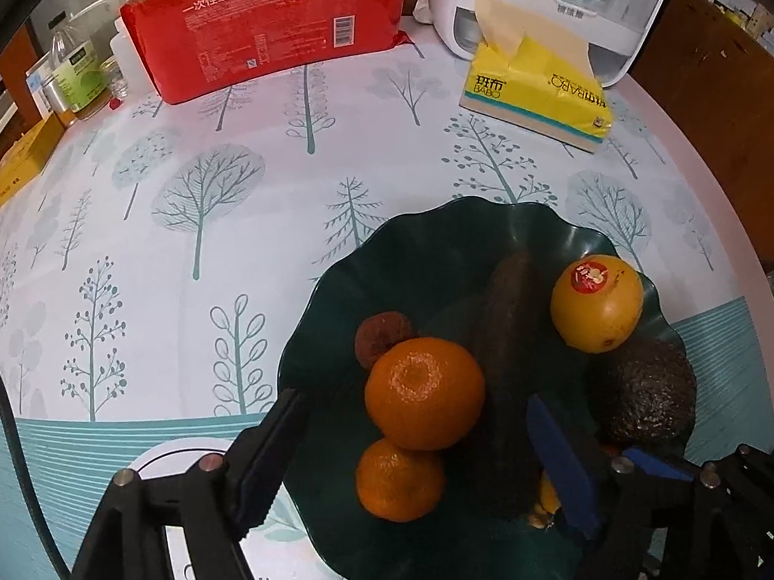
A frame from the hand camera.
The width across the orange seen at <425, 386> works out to 44 mm.
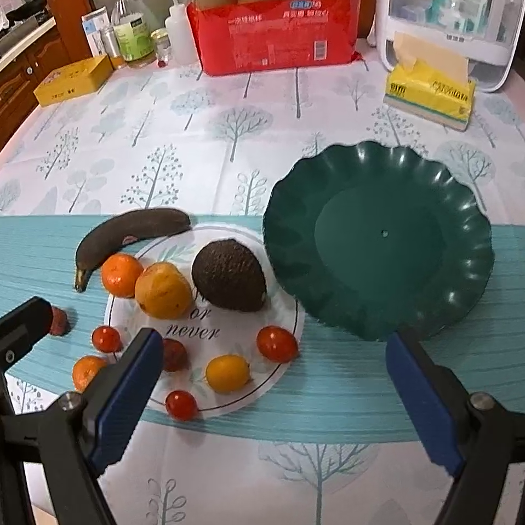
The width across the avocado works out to 63 mm.
